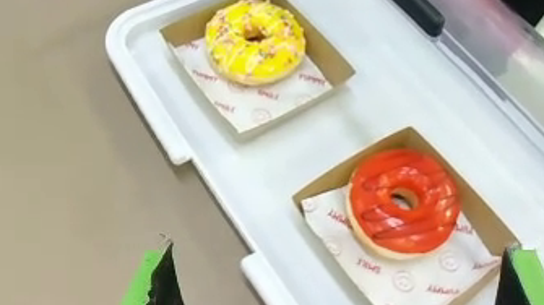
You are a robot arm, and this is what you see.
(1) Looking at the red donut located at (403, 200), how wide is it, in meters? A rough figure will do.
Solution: 0.09m
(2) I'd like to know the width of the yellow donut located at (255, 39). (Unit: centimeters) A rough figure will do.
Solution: 9cm
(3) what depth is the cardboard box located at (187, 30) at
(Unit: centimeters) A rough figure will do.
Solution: 56cm
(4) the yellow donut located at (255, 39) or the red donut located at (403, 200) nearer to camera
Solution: the red donut
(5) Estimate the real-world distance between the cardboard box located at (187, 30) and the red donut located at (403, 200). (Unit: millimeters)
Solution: 262mm
